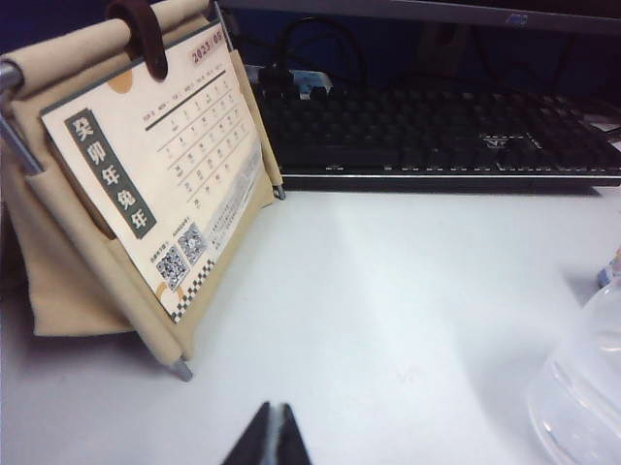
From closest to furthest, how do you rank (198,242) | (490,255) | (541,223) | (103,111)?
1. (103,111)
2. (198,242)
3. (490,255)
4. (541,223)

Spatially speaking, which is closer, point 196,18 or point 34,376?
point 34,376

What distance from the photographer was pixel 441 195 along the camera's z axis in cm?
42.0

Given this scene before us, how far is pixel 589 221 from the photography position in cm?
41.9

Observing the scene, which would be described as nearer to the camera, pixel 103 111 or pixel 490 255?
pixel 103 111

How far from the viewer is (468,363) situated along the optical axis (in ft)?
0.884

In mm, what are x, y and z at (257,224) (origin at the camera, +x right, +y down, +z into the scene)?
(-49, -8, 349)

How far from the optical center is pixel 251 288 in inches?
11.57

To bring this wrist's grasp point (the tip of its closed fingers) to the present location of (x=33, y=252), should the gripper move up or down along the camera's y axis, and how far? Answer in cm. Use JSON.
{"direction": "up", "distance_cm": 3.0}

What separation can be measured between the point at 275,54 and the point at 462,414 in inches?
15.54

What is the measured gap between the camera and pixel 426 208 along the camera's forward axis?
0.398 meters

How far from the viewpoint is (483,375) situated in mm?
264

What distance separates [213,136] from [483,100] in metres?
0.336

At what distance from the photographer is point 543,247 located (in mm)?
375

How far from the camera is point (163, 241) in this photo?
0.227 meters

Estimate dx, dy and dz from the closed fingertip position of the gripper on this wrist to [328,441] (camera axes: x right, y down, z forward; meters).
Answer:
(0.014, 0.066, 0.126)

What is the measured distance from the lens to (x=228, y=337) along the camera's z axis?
261mm

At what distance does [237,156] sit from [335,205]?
108 mm

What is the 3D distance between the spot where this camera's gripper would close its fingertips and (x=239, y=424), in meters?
0.141

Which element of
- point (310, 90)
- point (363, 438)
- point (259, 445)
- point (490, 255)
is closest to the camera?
point (259, 445)

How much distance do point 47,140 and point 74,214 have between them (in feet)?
0.099

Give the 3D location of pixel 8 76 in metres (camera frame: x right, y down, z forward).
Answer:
(-0.110, -0.056, 0.156)

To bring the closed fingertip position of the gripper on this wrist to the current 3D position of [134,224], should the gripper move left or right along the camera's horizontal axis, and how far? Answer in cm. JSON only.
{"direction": "left", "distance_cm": 7.8}

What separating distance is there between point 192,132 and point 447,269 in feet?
0.683

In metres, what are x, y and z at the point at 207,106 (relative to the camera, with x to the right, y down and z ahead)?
(-0.070, -0.080, 0.275)

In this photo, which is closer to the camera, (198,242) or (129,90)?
(129,90)

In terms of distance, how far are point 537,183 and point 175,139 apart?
34.5cm
